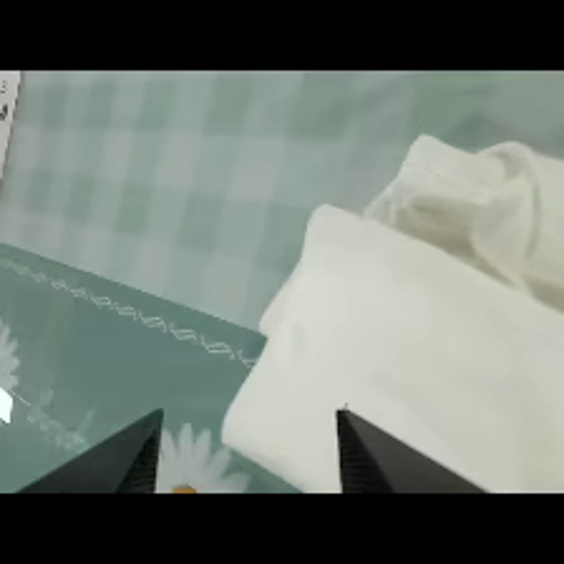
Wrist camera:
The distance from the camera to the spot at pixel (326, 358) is 12.1 inches.
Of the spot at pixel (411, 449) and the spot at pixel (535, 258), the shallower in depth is the spot at pixel (411, 449).
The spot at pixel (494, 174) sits 10.2 inches from the camera.
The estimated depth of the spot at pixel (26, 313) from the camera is 21.6 inches.
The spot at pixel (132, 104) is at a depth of 17.8 inches.
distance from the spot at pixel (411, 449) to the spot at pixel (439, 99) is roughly 7.4 inches
